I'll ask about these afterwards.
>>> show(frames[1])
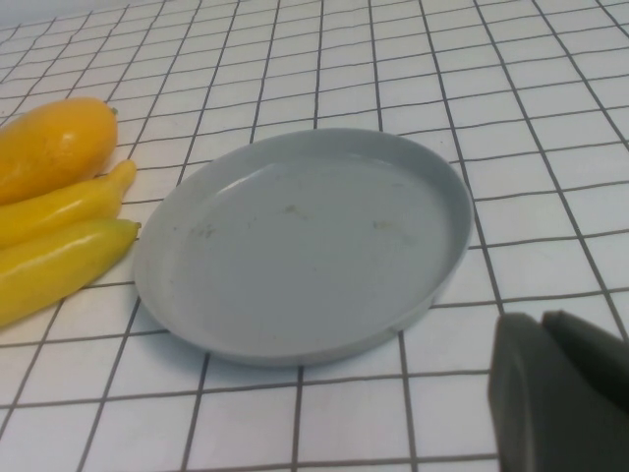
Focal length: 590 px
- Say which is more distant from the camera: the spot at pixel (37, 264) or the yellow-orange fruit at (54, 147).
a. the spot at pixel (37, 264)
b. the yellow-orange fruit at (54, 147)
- b
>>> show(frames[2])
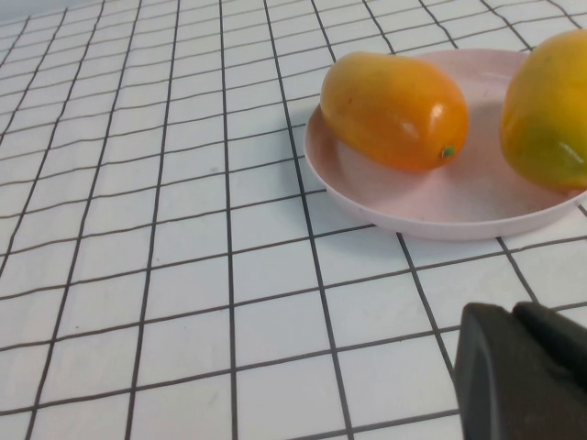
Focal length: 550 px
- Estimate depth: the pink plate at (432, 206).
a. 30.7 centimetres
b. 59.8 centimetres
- a
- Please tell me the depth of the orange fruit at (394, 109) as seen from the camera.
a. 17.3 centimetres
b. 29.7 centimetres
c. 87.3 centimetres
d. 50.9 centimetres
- b
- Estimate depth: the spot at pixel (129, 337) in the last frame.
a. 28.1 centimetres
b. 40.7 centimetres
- a
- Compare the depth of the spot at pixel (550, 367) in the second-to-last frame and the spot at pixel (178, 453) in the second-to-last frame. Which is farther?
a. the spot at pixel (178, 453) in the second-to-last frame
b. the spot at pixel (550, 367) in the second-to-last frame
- a
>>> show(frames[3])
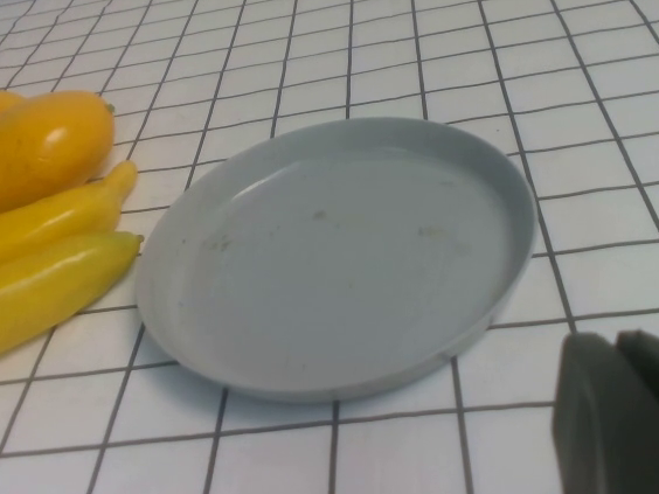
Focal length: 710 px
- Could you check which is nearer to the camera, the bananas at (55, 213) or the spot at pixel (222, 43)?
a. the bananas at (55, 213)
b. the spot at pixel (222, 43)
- a
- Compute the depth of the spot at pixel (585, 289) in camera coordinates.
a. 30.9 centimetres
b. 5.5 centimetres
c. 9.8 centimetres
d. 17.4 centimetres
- a
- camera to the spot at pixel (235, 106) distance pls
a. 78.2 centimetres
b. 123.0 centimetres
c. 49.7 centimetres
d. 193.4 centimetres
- c
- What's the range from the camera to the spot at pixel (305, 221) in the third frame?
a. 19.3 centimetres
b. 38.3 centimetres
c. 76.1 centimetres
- b
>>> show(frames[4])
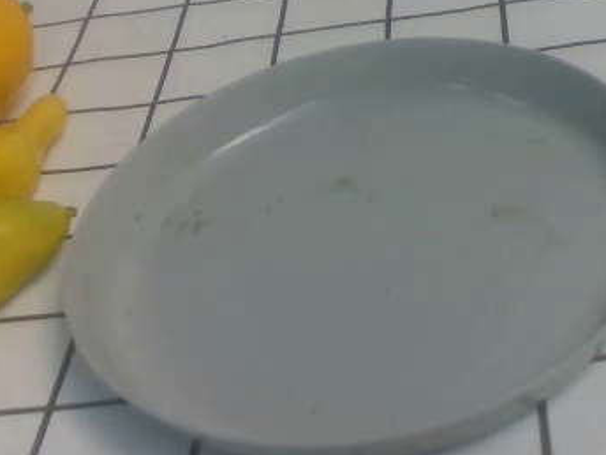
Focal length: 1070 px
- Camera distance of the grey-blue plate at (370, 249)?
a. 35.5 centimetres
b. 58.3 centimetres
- a
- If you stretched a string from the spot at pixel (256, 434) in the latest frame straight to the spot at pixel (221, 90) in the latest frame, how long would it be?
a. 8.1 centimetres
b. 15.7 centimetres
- b
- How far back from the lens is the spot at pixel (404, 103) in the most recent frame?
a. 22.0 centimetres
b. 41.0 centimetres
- b
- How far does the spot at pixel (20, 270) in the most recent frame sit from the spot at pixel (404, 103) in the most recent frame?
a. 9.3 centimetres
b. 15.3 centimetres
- b
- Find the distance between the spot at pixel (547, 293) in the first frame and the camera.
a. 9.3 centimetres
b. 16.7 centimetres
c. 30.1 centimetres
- c
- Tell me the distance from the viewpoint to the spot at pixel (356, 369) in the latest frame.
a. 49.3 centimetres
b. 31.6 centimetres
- b
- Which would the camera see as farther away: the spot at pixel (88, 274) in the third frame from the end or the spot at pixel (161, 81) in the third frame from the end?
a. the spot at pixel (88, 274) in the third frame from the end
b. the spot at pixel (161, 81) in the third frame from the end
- b
